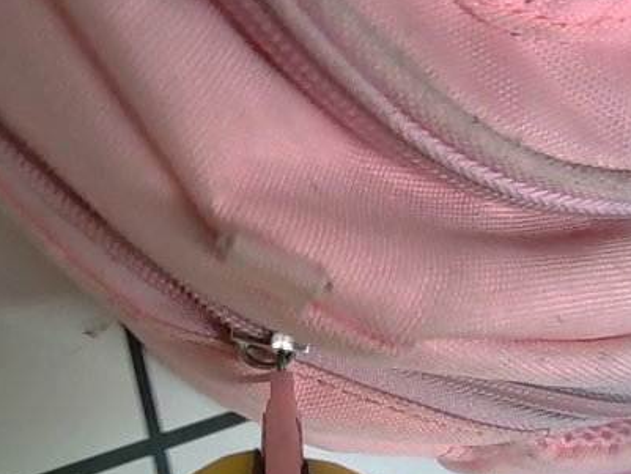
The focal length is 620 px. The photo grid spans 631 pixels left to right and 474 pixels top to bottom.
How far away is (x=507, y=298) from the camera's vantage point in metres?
0.103

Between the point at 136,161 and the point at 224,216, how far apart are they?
1.7 cm

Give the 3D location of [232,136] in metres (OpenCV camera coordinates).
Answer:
(-0.013, -0.015, 0.095)

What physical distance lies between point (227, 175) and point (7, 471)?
81mm

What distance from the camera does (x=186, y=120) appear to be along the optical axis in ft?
0.307

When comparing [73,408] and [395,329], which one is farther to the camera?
[73,408]

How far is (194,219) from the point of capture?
0.325ft

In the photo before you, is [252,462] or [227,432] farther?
[227,432]

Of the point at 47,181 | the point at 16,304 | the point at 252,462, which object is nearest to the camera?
the point at 252,462

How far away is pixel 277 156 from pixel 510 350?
0.051 meters

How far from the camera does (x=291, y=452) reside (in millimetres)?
79

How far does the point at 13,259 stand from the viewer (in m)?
0.130

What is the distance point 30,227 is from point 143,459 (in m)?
0.058

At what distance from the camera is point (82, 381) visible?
133mm

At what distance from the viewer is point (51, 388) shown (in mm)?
129

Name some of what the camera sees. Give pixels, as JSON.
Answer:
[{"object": "small metal slider", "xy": [269, 350]}]

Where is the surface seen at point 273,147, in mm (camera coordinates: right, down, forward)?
(-7, -14, 97)

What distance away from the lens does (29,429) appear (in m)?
0.125
